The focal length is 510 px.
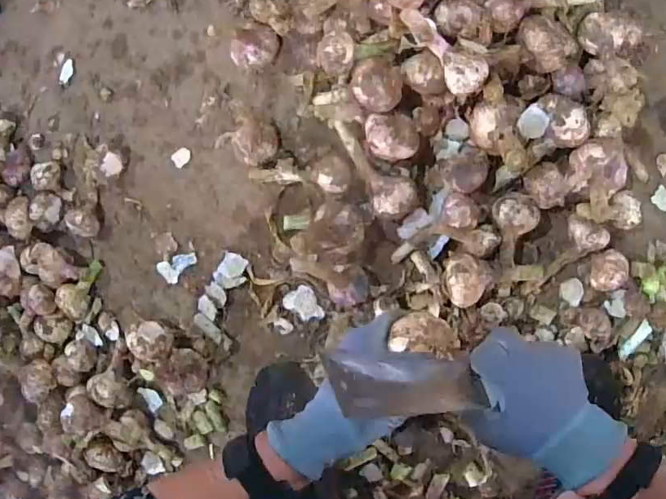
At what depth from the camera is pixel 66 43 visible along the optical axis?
0.662 meters

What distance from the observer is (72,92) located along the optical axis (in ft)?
2.149

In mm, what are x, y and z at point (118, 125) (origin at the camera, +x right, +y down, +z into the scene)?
(-300, -166, 640)

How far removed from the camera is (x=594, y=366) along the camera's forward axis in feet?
1.659

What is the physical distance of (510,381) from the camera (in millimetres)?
340

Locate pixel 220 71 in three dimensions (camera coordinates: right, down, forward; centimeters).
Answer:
(-14.6, -22.5, 60.5)

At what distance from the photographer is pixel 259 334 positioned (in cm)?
60.2

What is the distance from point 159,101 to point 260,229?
0.230 metres

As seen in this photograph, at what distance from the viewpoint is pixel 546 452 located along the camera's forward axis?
321 mm

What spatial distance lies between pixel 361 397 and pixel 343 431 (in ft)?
0.150

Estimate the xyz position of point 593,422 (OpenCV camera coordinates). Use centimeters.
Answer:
(19.3, 13.5, 32.8)

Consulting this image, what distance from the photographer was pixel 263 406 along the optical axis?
555 millimetres

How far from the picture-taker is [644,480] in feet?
0.966

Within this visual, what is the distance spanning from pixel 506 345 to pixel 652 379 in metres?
0.314

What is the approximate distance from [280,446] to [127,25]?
61.0 cm

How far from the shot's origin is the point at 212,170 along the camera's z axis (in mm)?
608
